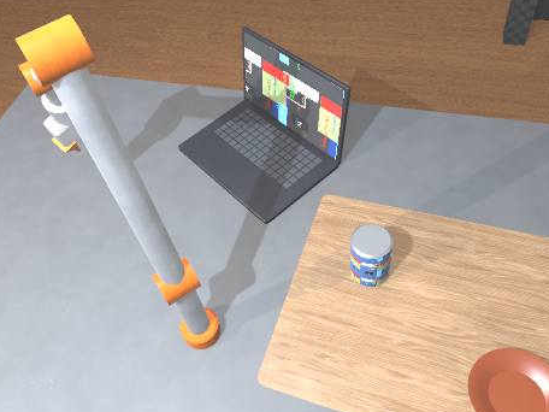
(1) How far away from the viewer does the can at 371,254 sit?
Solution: 95.2 cm
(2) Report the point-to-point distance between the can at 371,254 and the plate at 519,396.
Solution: 31.8 cm
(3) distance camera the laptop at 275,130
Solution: 129.8 cm
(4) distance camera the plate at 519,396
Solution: 89.0 cm
